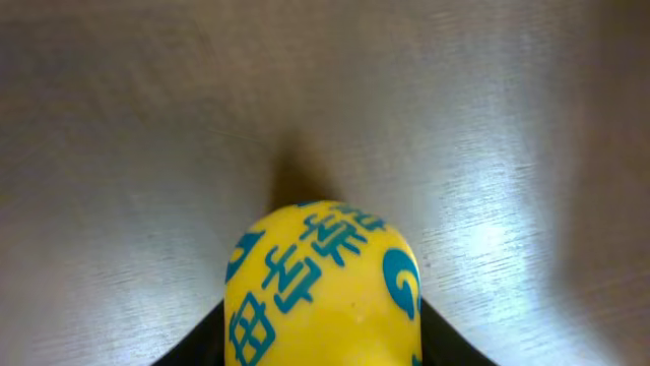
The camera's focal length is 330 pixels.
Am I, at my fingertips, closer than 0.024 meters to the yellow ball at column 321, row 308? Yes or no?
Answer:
No.
